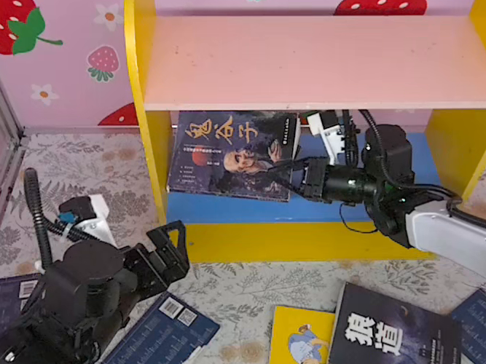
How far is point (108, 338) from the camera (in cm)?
55.4
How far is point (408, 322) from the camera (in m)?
0.90
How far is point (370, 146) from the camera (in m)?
0.75
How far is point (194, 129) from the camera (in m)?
0.92
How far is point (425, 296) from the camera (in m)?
0.97
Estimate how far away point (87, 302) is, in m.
0.51
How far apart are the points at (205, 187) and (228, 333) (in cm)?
26.1
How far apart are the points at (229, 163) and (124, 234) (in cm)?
30.0
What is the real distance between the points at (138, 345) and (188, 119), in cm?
39.8
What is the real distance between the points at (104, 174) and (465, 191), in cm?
72.9
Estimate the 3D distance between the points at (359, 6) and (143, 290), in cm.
71.8
